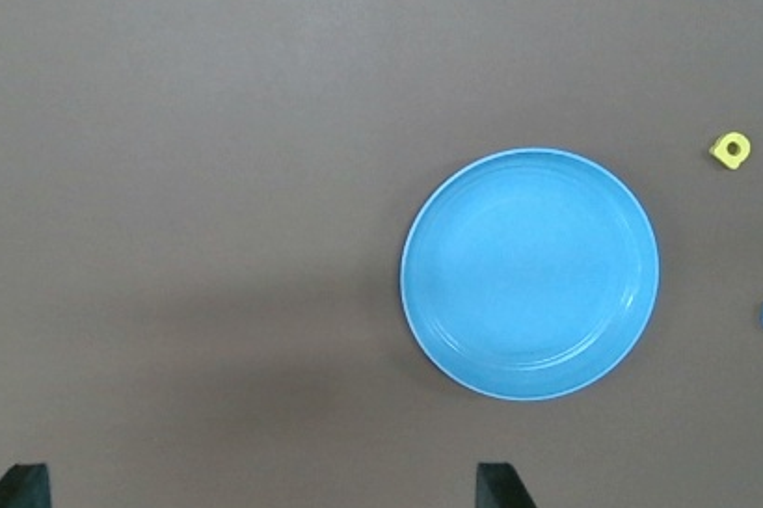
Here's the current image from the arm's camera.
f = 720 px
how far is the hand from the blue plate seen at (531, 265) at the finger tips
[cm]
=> 44 centimeters
